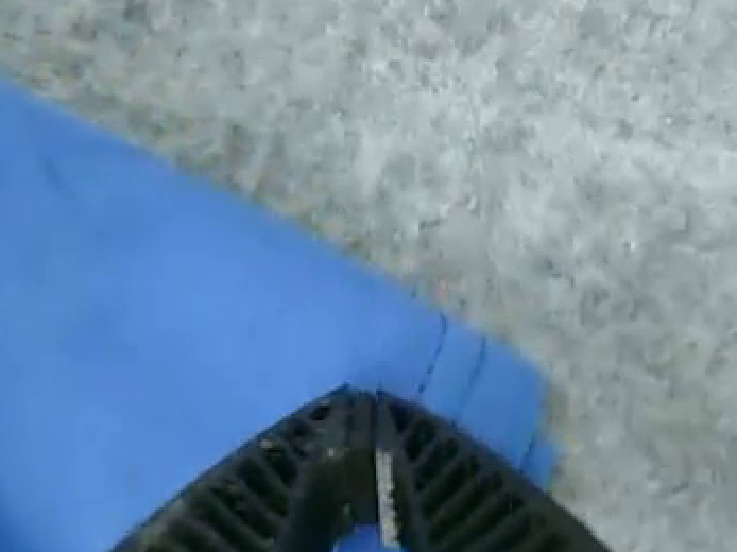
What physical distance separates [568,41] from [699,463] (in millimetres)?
69

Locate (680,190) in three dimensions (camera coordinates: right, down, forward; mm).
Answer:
(45, -12, 137)

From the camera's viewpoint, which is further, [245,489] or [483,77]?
[483,77]

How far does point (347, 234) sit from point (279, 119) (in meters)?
0.019

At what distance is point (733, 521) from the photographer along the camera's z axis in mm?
152

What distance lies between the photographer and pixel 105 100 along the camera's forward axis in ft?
0.441

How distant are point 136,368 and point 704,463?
3.47 inches

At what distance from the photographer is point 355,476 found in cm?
12.3

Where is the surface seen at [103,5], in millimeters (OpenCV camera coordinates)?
(-35, -36, 131)

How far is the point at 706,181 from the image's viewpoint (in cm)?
13.7

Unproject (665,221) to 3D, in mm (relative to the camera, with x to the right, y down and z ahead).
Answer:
(43, -8, 139)

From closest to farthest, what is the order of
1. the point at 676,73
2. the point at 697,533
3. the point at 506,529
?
the point at 506,529 → the point at 676,73 → the point at 697,533

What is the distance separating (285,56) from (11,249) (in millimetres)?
46

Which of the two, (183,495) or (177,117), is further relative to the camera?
(177,117)

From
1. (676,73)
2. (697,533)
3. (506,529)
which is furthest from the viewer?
(697,533)

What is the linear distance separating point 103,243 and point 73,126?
0.053 ft

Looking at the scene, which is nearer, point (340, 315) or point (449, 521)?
point (449, 521)

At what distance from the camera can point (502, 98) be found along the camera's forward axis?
134 millimetres

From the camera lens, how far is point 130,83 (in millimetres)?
134

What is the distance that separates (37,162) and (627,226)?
0.082 m

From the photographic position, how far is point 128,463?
0.143m

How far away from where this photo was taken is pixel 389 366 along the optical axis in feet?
0.455

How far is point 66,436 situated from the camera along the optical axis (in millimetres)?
142
